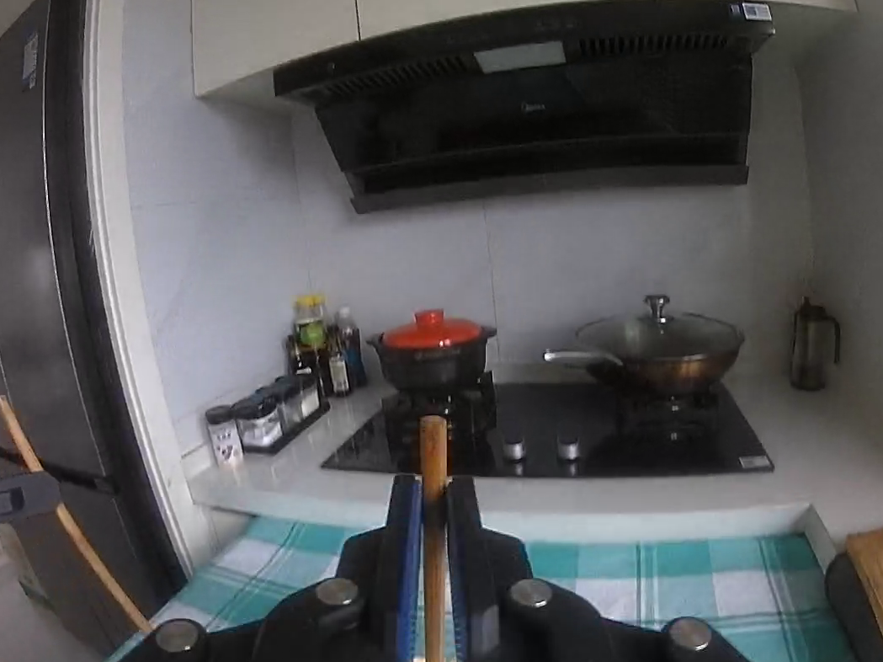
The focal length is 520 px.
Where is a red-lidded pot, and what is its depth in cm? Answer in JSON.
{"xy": [436, 352], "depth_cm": 92.6}
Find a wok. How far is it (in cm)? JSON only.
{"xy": [660, 352], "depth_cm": 75.9}
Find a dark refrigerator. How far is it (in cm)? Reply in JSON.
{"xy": [6, 185], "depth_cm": 80.7}
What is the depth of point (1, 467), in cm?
115.0
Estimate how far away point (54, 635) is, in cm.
135.6
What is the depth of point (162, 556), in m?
0.89
